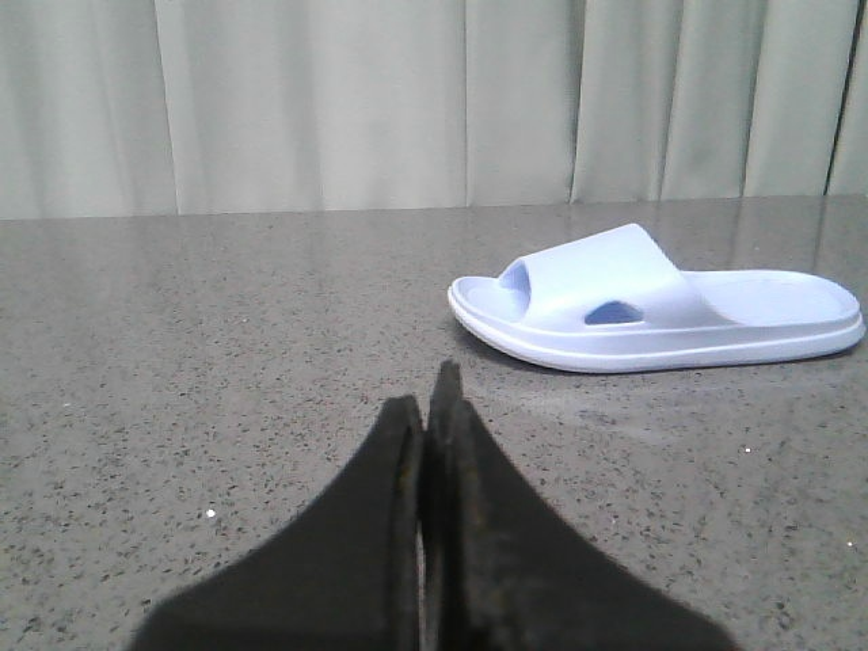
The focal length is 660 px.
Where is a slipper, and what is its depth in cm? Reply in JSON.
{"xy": [598, 304], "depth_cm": 35.9}
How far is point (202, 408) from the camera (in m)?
0.334
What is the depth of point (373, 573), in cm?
6.4
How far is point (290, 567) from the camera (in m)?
0.065
